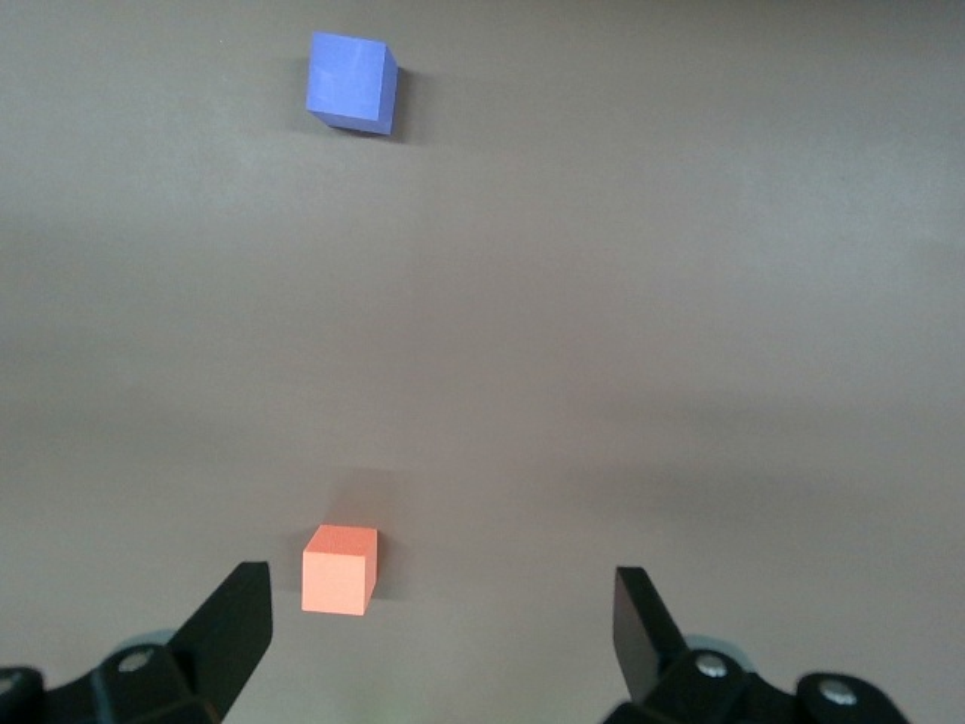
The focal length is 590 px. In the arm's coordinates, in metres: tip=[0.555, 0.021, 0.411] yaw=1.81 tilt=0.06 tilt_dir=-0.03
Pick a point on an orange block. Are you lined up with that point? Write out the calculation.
Orange block: pixel (340, 557)
Spot straight below the gripper: (477, 354)
Error right in the image ≈ -0.132 m
Error up in the image ≈ -0.187 m
Image right, in the arm's axes = (cos(yaw), sin(yaw)) = (cos(1.81), sin(1.81)) = (-0.237, 0.972)
Image up, in the arm's axes = (-sin(yaw), cos(yaw)) = (-0.972, -0.237)
Move = error right × image right + error up × image up = -0.132 × (-0.237, 0.972) + (-0.187) × (-0.972, -0.237) = (0.213, -0.084) m
New position = tip + move = (0.555, 0.021) + (0.213, -0.084) = (0.768, -0.063) m
Distance to move = √(0.213² + (-0.084)²) = 0.229 m
Lined up (within 0.02 m)? 0.229 ≥ 0.02, so no
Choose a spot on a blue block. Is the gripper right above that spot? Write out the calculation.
Blue block: pixel (353, 71)
Spot straight below the gripper: (477, 354)
Error right in the image ≈ -0.095 m
Error up in the image ≈ 0.239 m
Image right, in the arm's axes = (cos(yaw), sin(yaw)) = (cos(1.81), sin(1.81)) = (-0.237, 0.972)
Image up, in the arm's axes = (-sin(yaw), cos(yaw)) = (-0.972, -0.237)
Move = error right × image right + error up × image up = -0.095 × (-0.237, 0.972) + 0.239 × (-0.972, -0.237) = (-0.210, -0.149) m
New position = tip + move = (0.555, 0.021) + (-0.210, -0.149) = (0.345, -0.128) m
Distance to move = √((-0.210)² + (-0.149)²) = 0.257 m
Lined up (within 0.02 m)? 0.257 ≥ 0.02, so no
